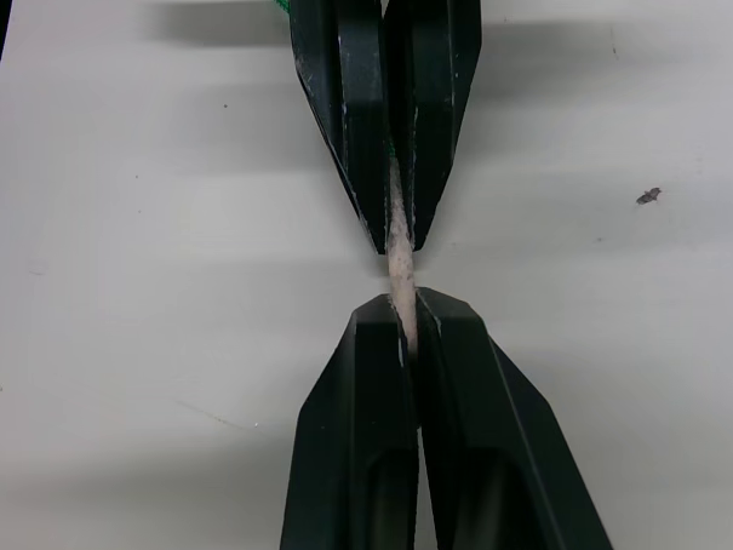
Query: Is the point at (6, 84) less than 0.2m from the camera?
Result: Yes
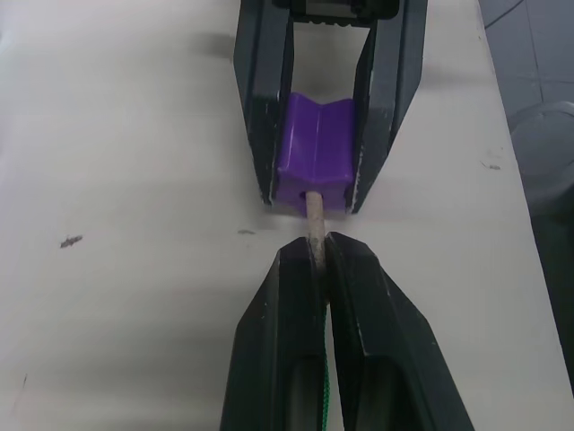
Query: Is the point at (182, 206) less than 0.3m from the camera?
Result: Yes
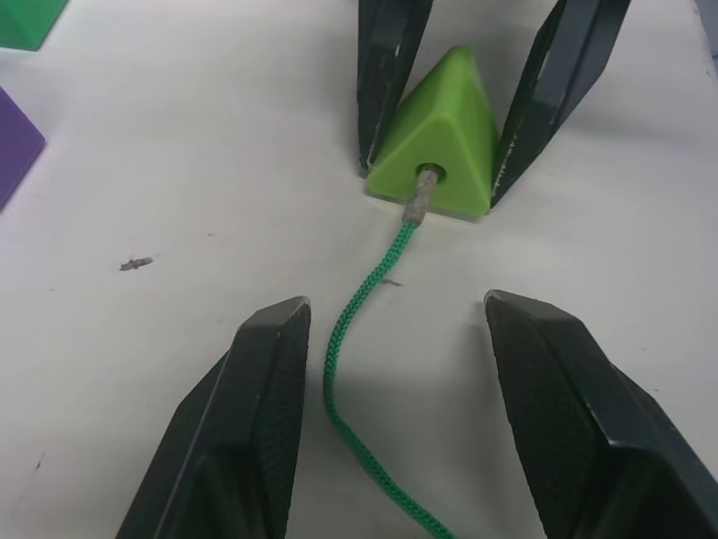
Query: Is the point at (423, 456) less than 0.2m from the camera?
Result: Yes
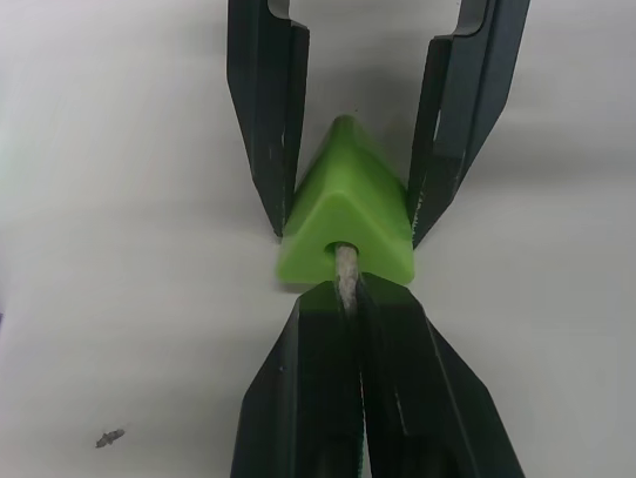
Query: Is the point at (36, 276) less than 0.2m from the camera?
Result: Yes
